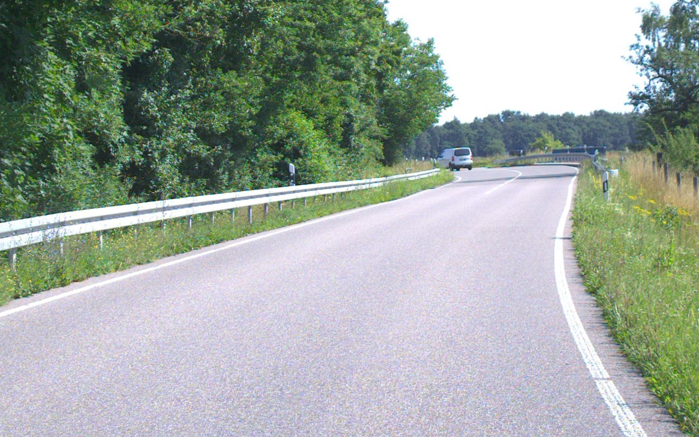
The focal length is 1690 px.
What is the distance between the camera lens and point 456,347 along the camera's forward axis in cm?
1335

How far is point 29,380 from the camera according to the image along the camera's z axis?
11155 millimetres

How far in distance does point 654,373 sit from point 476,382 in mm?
1391

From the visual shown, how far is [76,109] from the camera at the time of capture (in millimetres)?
29955

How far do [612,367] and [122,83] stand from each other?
20598mm

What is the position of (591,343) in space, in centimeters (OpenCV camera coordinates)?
(195, 100, 1368)

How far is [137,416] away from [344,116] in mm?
53800

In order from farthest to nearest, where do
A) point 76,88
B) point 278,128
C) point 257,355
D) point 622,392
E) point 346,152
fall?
point 346,152 → point 278,128 → point 76,88 → point 257,355 → point 622,392

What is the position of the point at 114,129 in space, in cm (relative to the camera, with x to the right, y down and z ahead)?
(-446, -168, 3204)

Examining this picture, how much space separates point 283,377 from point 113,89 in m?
19.5

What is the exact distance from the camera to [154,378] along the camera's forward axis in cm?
1128

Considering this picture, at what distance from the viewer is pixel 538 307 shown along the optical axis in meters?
16.6

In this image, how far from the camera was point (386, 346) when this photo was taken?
522 inches

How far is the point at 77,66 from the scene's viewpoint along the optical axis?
28027 millimetres

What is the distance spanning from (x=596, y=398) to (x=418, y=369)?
166cm

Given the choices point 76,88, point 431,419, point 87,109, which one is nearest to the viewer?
point 431,419

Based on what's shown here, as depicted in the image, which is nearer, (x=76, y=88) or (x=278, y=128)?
(x=76, y=88)

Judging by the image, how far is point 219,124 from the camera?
1630 inches

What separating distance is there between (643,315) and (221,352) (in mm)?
3619

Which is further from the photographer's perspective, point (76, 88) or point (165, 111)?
point (165, 111)

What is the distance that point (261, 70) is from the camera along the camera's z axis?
4365cm

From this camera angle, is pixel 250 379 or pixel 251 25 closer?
pixel 250 379

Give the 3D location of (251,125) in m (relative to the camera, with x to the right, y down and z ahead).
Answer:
(-2.68, -2.52, 45.91)
